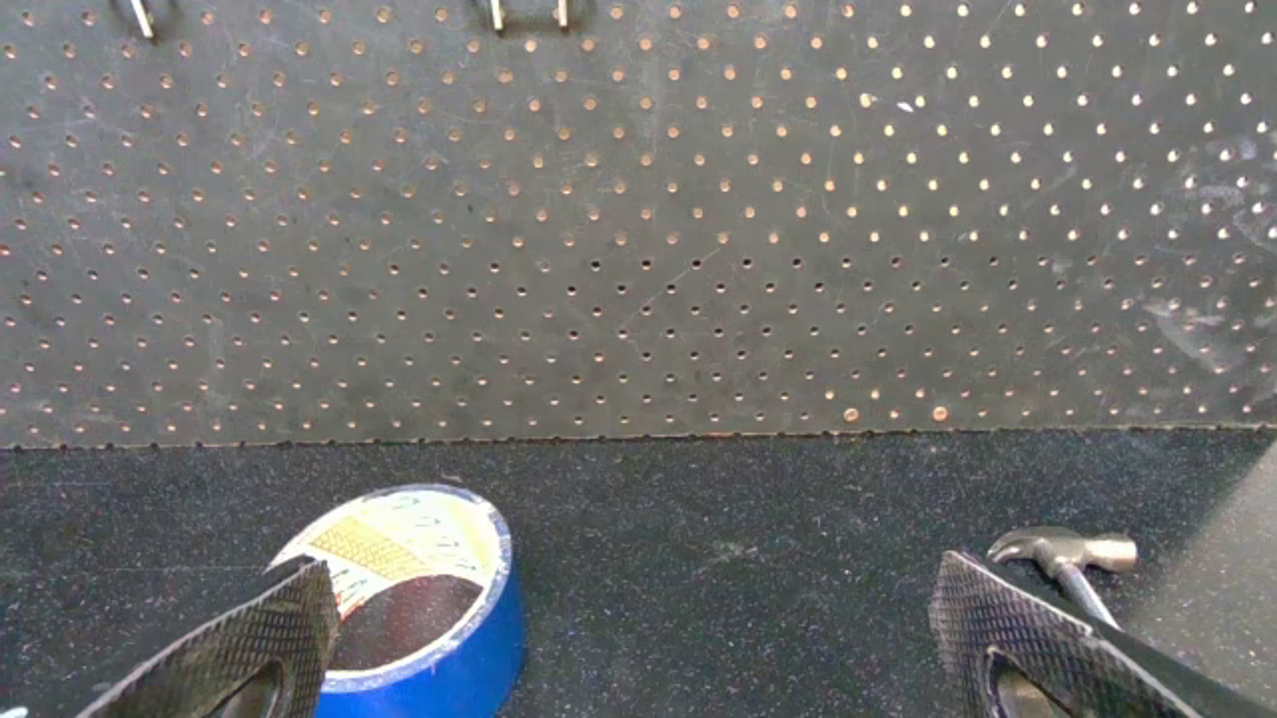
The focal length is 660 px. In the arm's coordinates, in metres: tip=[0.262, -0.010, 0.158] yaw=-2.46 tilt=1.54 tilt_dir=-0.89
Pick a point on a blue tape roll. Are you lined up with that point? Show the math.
Blue tape roll: pixel (449, 679)
Spot straight below the gripper: below the image
Gap right in the image ≈ -0.063 m
Gap up in the image ≈ 0.061 m
Image right, in the arm's axes = (cos(yaw), sin(yaw)) = (cos(-2.46), sin(-2.46)) = (-0.777, -0.630)
Image up, in the arm's axes = (-sin(yaw), cos(yaw)) = (0.630, -0.777)
Move = gap right × image right + gap up × image up = -0.063 × (-0.777, -0.630) + 0.061 × (0.630, -0.777) = (0.087, -0.008) m
Goal = tip + move = (0.262, -0.010) + (0.087, -0.008) = (0.349, -0.018) m
Distance to move = √(0.087² + (-0.008)²) = 0.087 m
Lined up (within 0.02 m)? 0.087 ≥ 0.02, so no
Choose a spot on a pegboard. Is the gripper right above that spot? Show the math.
Pegboard: pixel (388, 222)
Spot straight below the gripper: below the image
Gap right in the image ≈ -0.127 m
Gap up in the image ≈ 0.245 m
Image right, in the arm's axes = (cos(yaw), sin(yaw)) = (cos(-2.46), sin(-2.46)) = (-0.777, -0.630)
Image up, in the arm's axes = (-sin(yaw), cos(yaw)) = (0.630, -0.777)
Move = gap right × image right + gap up × image up = -0.127 × (-0.777, -0.630) + 0.245 × (0.630, -0.777) = (0.253, -0.110) m
Goal = tip + move = (0.262, -0.010) + (0.253, -0.110) = (0.515, -0.120) m
Distance to move = √(0.253² + (-0.110)²) = 0.276 m
Lined up (within 0.02 m)? 0.276 ≥ 0.02, so no
